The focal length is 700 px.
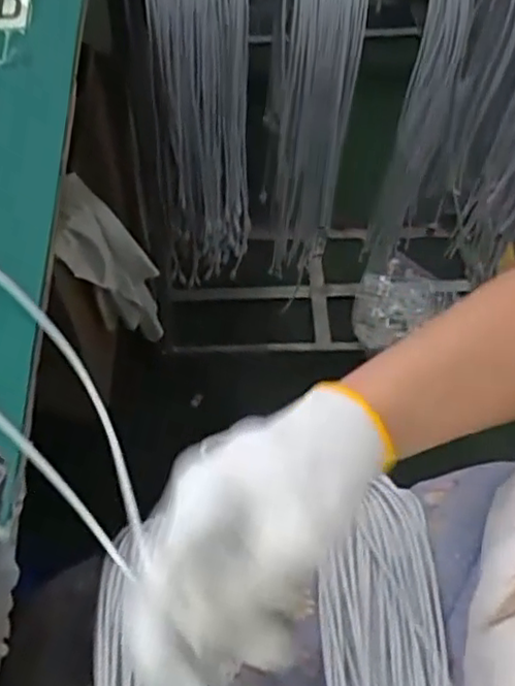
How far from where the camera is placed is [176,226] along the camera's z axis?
3.074ft

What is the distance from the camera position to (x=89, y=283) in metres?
0.882

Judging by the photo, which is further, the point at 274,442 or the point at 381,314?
the point at 381,314

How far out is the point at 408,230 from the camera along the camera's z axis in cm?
122.7

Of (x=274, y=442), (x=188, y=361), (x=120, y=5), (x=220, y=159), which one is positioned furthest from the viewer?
(x=188, y=361)

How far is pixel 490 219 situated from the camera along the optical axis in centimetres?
91.9

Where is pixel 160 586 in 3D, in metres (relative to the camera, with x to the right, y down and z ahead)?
(-0.039, 0.096, 0.277)

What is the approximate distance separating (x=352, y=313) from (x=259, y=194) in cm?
26.0

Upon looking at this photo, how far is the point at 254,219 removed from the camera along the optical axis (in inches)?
46.36

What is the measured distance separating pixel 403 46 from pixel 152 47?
0.734 meters

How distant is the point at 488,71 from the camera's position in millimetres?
780

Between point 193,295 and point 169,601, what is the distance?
95.5 cm

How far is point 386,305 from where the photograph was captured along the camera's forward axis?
1.178 meters

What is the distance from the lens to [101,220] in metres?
0.825

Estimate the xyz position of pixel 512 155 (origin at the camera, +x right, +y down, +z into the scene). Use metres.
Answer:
(0.300, -0.222, 0.830)

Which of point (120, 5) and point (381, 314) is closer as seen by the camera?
point (120, 5)

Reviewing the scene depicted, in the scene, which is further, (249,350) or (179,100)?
(249,350)

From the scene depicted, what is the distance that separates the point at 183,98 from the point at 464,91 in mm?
416

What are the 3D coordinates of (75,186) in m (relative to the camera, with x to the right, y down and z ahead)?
(-0.208, -0.179, 0.791)

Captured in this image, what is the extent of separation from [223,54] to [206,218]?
256mm

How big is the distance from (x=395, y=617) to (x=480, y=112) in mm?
648

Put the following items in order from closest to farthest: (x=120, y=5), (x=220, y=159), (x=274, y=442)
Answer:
1. (x=274, y=442)
2. (x=120, y=5)
3. (x=220, y=159)

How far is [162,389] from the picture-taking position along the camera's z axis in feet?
3.678
